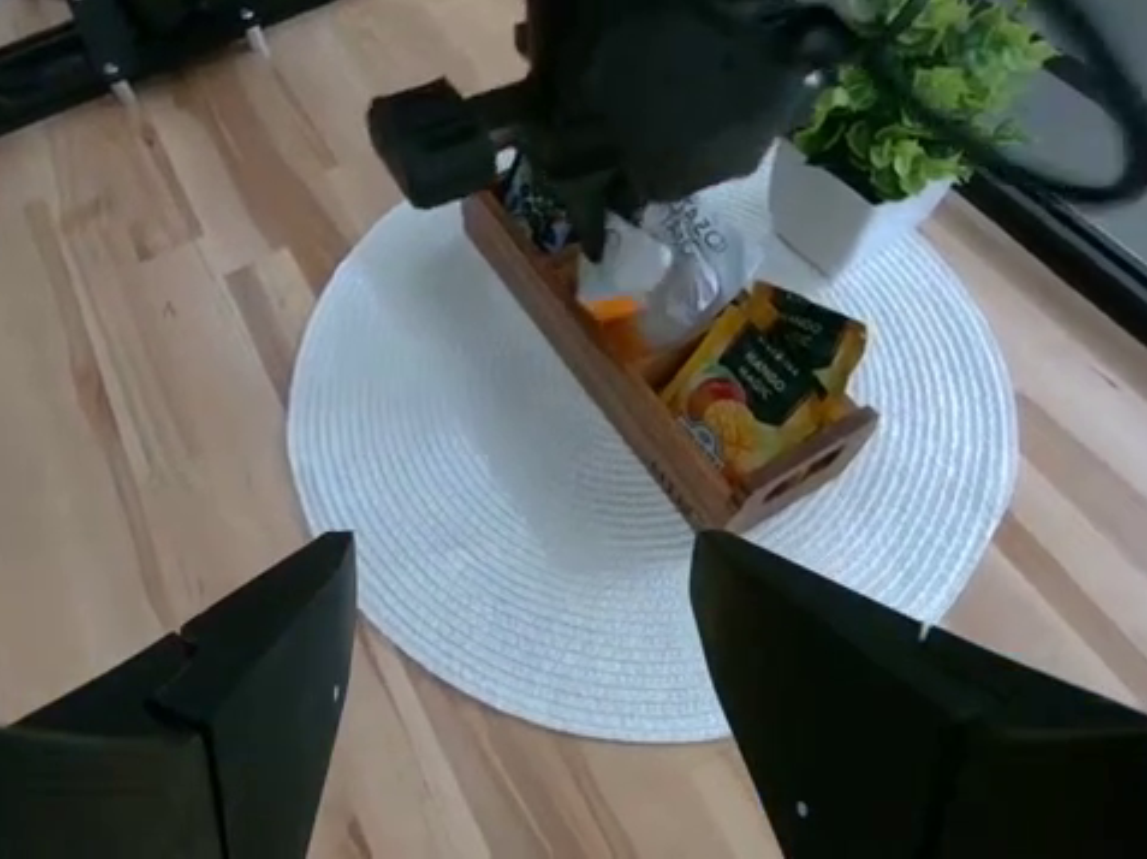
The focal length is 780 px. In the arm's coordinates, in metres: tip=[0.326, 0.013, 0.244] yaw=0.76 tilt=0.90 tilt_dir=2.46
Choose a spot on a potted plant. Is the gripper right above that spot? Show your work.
Potted plant: at (895, 114)
Going straight down, the gripper lands at: (593, 780)
Gap right in the picture: about 0.154 m
Gap up in the picture: about 0.249 m
Picture right, in the arm's axes = (cos(yaw), sin(yaw)) = (cos(0.76), sin(0.76)) = (0.725, 0.689)
Picture up, in the arm's axes = (-sin(yaw), cos(yaw)) = (-0.689, 0.725)
Move = gap right * picture right + gap up * picture up = 0.154 * (0.725, 0.689) + 0.249 * (-0.689, 0.725) = (-0.060, 0.287) m
New position = tip + move = (0.326, 0.013) + (-0.060, 0.287) = (0.266, 0.300) m
Distance to move = sqrt((-0.060)^2 + 0.287^2) = 0.293 m
Lined up (within 0.02 m)? 0.293 >= 0.02, so no
